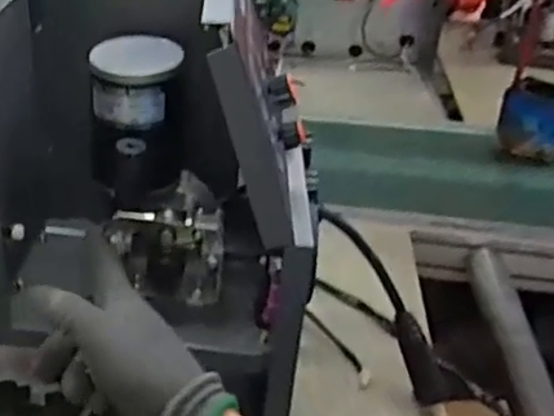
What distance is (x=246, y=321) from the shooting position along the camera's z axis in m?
0.616

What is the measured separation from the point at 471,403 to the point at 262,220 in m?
0.448

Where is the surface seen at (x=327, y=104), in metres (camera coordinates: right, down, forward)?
(0.107, -0.242, 1.728)

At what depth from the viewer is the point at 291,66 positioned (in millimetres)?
1674

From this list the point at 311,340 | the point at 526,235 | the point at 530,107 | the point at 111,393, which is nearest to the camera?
the point at 111,393

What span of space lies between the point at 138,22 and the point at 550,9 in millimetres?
1344

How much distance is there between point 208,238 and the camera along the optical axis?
1.853 ft

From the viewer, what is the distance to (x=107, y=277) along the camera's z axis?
0.496m

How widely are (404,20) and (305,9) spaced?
210 mm

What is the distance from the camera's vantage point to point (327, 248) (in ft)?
3.008

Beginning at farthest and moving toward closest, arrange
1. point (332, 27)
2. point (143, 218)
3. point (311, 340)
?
point (332, 27) > point (311, 340) > point (143, 218)

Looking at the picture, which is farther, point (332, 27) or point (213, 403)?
point (332, 27)

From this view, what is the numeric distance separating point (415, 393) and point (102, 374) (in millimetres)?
422

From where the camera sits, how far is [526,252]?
1139 mm

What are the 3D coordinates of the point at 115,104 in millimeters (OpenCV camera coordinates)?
(-122, -79, 536)

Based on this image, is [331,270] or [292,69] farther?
[292,69]

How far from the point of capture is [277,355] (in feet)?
1.888

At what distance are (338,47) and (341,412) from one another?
105.2cm

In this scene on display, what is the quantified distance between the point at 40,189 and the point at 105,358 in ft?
0.806

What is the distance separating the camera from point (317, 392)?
32.37 inches

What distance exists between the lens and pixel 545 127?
127.7cm

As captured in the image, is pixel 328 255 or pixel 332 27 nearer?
pixel 328 255

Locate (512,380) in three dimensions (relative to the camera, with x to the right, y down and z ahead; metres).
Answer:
(0.241, 0.183, 0.875)
